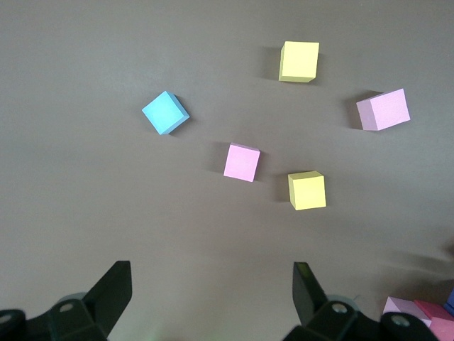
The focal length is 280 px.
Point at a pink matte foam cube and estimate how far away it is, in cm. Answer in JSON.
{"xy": [385, 110], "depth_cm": 50.2}
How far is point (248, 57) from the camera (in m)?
0.56
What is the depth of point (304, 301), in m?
0.13
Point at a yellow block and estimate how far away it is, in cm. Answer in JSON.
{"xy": [299, 55], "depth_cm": 49.3}
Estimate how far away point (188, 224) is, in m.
0.63
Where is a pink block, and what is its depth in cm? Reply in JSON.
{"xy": [394, 305], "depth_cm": 61.1}
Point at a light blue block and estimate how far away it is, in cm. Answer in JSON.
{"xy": [166, 114], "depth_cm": 52.7}
